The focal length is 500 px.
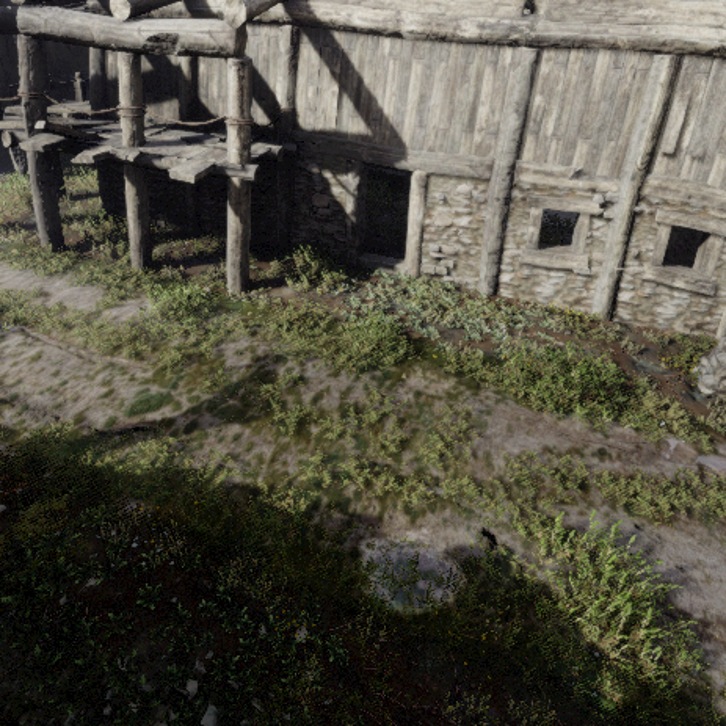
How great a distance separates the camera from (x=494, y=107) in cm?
941

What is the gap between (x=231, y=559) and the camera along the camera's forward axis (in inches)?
241

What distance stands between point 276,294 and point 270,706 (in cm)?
738

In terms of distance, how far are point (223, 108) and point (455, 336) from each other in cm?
725

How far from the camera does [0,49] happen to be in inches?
504

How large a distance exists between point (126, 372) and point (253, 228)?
5.38 metres

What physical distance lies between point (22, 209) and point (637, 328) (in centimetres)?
1564

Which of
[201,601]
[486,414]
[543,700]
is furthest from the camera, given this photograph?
[486,414]

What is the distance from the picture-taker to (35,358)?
8223 mm

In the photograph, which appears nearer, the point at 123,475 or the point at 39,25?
the point at 123,475

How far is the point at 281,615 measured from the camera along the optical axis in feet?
18.5

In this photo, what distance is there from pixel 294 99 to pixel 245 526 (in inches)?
339

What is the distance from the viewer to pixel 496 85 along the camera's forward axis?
922 centimetres

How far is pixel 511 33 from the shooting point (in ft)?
28.4

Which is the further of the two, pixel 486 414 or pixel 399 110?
pixel 399 110

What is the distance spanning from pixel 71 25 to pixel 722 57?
1153cm

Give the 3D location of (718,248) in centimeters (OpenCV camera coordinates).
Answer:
(699, -229, 976)

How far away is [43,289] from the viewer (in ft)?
32.1

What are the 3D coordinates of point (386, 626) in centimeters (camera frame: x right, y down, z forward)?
(25, 277, 572)

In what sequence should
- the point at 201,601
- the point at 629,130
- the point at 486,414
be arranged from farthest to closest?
the point at 629,130
the point at 486,414
the point at 201,601

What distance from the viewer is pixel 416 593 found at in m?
5.90

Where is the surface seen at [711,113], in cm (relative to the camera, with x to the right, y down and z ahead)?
(624, -449, 863)

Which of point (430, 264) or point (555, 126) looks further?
point (430, 264)
